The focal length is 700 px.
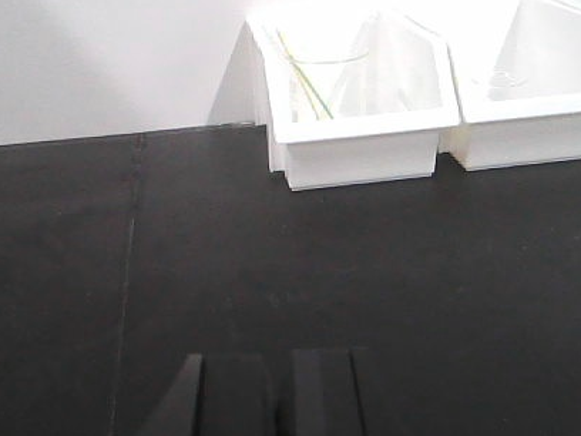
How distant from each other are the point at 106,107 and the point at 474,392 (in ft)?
1.805

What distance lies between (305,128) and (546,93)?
29.9 cm

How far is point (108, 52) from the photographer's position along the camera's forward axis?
2.481ft

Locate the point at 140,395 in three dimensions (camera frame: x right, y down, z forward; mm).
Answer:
(-84, 99, 389)

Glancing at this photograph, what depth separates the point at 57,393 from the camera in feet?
1.291

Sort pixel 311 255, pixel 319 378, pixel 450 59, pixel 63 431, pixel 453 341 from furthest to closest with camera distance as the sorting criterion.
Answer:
pixel 450 59 > pixel 311 255 > pixel 453 341 > pixel 63 431 > pixel 319 378

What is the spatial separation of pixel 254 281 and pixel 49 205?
239 millimetres

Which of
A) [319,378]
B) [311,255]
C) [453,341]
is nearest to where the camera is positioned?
[319,378]

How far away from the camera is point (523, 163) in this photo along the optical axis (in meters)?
0.647

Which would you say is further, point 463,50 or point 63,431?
point 463,50

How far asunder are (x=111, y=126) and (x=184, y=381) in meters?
0.724

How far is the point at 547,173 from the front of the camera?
0.628m

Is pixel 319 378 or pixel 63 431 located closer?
pixel 319 378

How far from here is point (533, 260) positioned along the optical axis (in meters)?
0.499

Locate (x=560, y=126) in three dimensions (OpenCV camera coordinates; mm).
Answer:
(238, -81, 627)

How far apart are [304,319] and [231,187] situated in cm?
22.3

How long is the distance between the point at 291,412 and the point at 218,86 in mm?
720

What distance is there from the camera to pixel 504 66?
0.808 meters

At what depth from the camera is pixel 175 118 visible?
0.799m

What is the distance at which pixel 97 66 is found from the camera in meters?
0.761

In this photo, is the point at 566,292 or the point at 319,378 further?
the point at 566,292

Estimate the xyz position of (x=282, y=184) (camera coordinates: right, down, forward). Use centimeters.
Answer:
(-0.7, -3.1, 64.0)

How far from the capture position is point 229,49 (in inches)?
30.46
